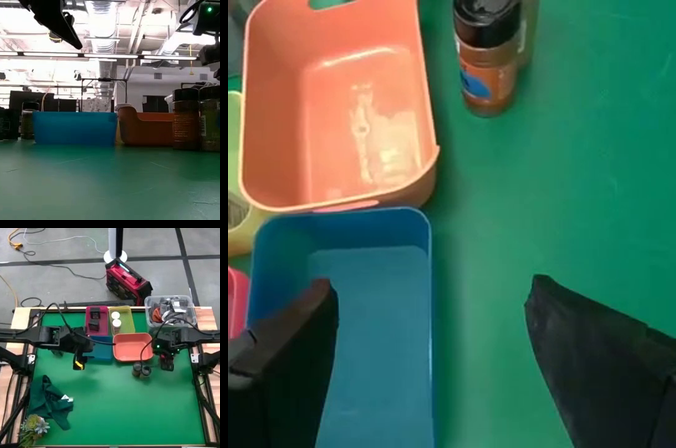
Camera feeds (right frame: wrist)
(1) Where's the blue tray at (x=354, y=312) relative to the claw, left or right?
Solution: left
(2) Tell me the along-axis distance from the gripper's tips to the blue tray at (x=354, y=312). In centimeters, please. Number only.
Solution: 18.9
